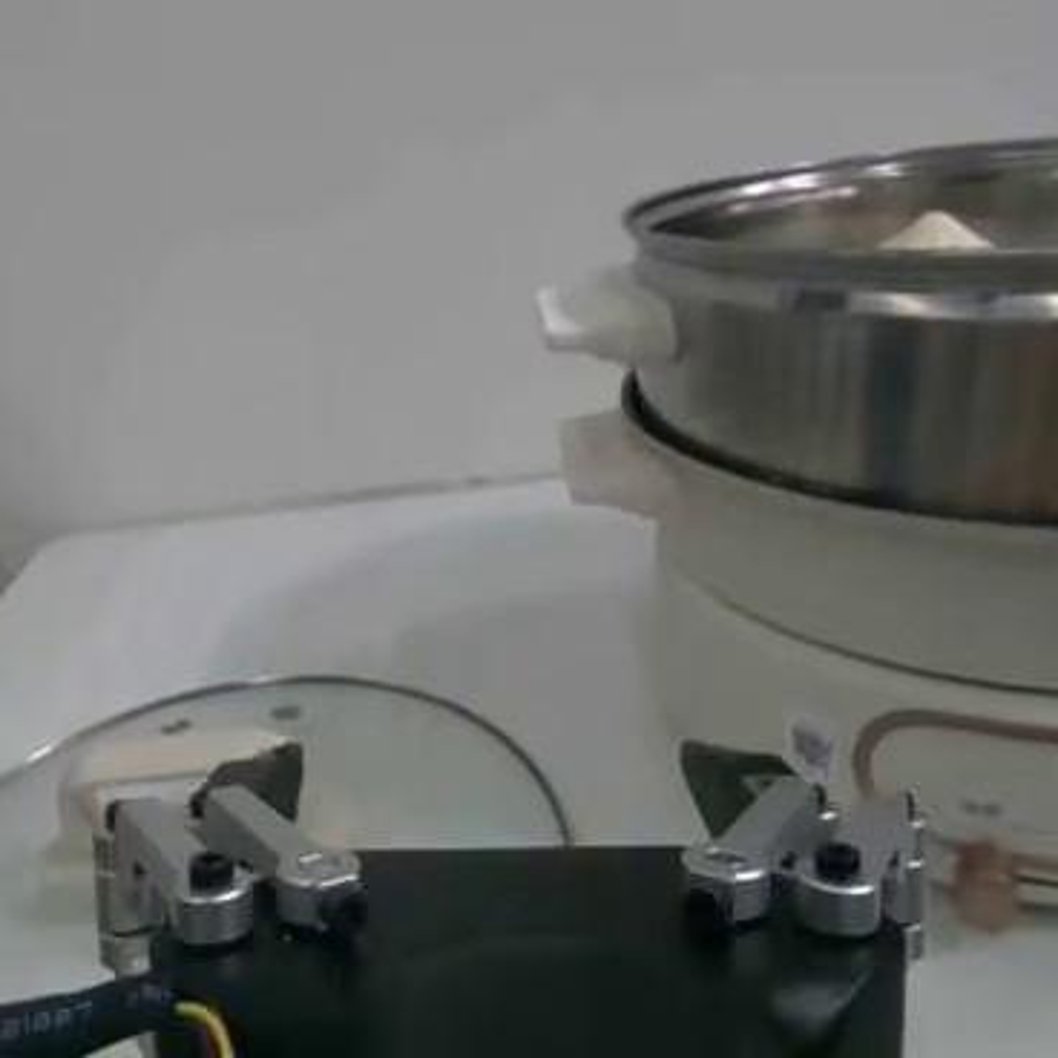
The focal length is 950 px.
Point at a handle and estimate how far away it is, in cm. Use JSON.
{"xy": [605, 317], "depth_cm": 33.5}
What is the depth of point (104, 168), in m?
0.62
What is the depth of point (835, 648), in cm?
31.5
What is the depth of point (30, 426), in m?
0.70
